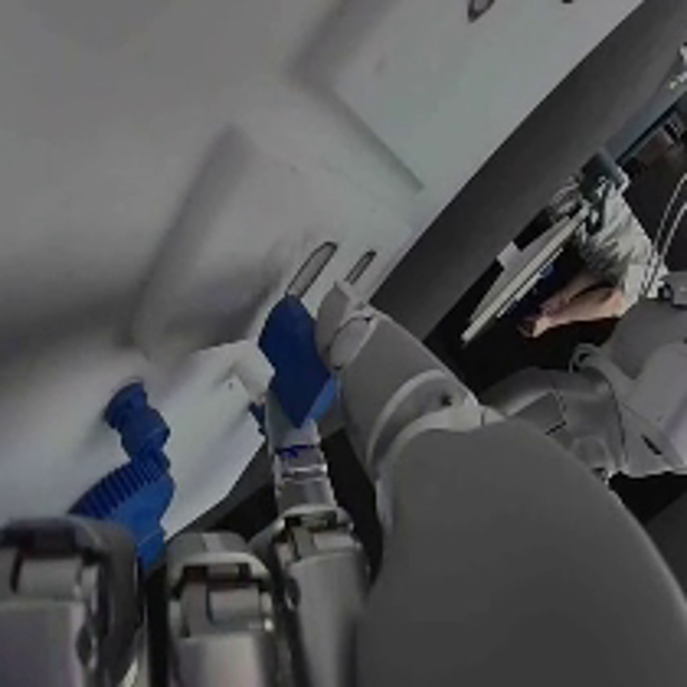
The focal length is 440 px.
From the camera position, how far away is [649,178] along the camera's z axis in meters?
1.13

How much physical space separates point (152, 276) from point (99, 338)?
0.051ft

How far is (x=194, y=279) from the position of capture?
0.10m

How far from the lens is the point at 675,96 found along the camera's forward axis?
1051mm

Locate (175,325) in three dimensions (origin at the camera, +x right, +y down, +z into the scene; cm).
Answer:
(-4.3, -0.5, 11.1)

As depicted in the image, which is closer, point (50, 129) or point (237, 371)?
point (50, 129)

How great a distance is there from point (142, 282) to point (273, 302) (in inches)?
2.32

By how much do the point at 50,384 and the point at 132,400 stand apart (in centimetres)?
3.4

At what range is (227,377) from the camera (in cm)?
16.7

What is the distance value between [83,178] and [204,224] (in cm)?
3.3

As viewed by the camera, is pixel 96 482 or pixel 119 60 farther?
pixel 96 482

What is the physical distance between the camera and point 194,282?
0.346 feet

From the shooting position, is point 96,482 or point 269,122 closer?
point 269,122

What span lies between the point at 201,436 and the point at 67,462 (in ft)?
0.27

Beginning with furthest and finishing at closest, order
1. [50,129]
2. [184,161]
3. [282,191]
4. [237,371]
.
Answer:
1. [237,371]
2. [282,191]
3. [184,161]
4. [50,129]

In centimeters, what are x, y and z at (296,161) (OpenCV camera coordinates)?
(-1.1, -3.4, 10.2)

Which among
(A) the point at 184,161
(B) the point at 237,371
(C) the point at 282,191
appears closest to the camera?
(A) the point at 184,161

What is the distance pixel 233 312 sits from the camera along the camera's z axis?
13.1 centimetres

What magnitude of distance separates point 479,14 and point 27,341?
0.11 metres

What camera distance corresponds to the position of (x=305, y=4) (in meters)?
0.07

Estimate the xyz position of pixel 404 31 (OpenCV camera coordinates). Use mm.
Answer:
(11, -54, 89)

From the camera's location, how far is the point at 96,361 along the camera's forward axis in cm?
9.5

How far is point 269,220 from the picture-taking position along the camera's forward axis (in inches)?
4.39
